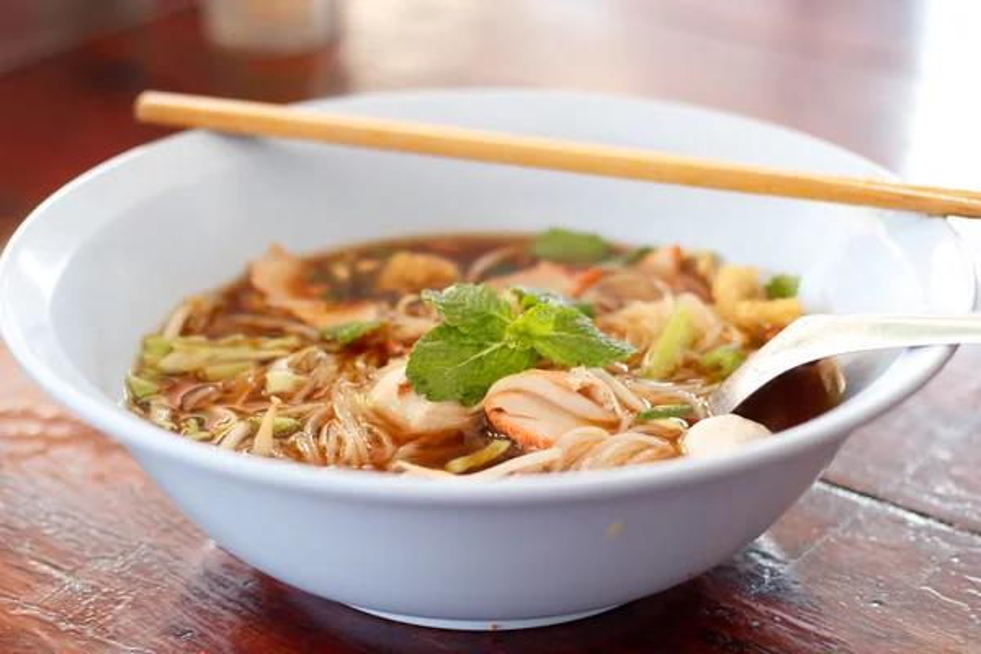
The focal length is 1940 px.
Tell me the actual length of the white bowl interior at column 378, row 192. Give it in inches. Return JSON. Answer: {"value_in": 8.3}
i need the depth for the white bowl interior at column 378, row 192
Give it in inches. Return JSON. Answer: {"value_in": 18.6}
